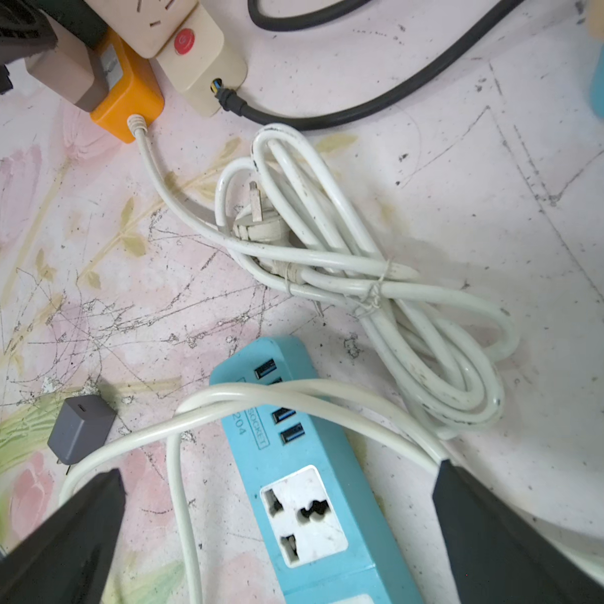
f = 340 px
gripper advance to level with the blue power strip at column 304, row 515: 37 mm.
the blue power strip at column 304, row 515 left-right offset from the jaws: Right by 13 mm.
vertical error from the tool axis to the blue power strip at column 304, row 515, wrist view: Down by 70 mm.
